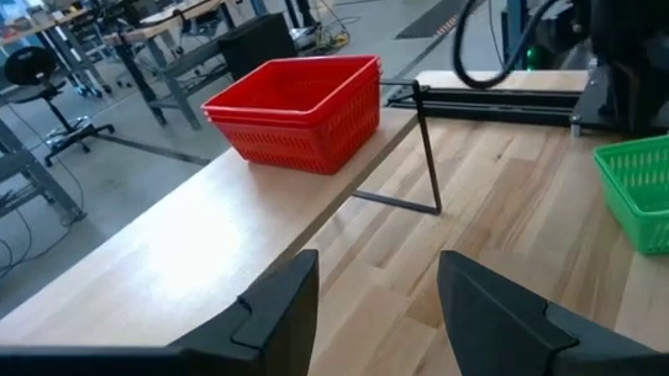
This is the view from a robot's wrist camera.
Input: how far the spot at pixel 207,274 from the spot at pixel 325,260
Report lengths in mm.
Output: about 210 millimetres
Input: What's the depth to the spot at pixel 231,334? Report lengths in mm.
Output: about 61 millimetres
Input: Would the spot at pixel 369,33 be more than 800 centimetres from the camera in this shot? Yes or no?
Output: no
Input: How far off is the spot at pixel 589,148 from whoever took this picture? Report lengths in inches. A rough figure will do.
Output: about 20 inches
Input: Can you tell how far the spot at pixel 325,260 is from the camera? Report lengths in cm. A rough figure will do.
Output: about 50 centimetres
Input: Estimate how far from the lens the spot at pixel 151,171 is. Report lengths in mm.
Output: about 2912 millimetres
